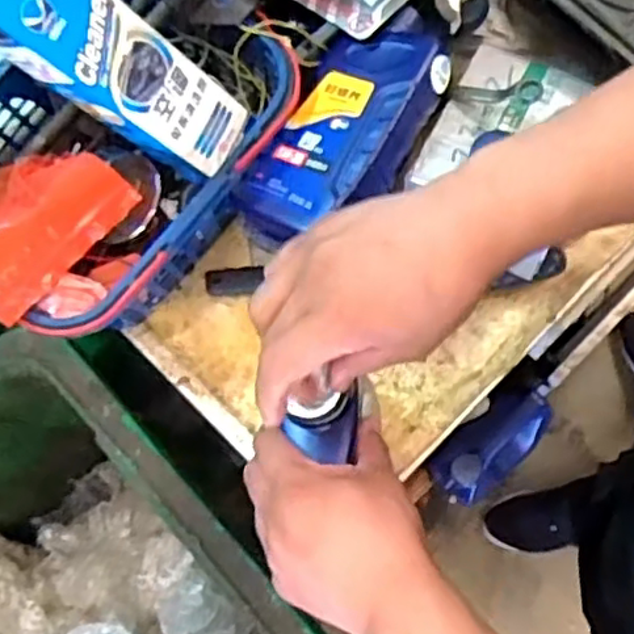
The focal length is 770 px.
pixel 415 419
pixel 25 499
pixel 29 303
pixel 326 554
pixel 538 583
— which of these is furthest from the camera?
pixel 538 583

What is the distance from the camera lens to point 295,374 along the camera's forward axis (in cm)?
41.9

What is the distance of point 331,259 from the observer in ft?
1.36

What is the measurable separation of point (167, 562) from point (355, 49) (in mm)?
706

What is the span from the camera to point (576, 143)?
386 millimetres

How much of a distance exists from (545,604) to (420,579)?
111.4cm

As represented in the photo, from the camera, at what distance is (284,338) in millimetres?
426

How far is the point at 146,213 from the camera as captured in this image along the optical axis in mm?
712

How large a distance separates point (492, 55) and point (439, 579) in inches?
19.05

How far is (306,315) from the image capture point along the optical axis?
416 mm

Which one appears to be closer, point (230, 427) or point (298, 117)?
point (298, 117)

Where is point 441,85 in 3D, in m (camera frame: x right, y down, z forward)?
(0.110, -0.200, 0.669)

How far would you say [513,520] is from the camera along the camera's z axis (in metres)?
1.45

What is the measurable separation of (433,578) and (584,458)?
1.13 meters

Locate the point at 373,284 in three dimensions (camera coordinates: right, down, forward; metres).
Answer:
(0.031, -0.017, 0.405)

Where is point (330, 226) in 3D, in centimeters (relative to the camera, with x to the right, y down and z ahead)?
(0.9, -5.0, 43.7)

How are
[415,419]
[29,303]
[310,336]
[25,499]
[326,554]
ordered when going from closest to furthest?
[310,336] → [326,554] → [29,303] → [415,419] → [25,499]

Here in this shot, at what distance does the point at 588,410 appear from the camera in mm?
1483

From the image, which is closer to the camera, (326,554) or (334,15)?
(326,554)

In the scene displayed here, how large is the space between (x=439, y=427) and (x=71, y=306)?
340 millimetres

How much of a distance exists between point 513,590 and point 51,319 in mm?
1103

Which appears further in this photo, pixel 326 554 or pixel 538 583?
pixel 538 583

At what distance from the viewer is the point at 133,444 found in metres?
0.77
